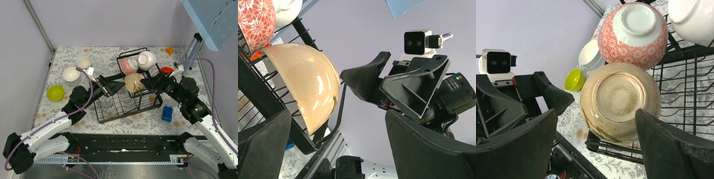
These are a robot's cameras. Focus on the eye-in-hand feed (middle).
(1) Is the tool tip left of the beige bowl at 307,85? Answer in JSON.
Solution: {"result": false}
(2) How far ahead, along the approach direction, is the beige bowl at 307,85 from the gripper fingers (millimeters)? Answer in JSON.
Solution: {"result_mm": 41}
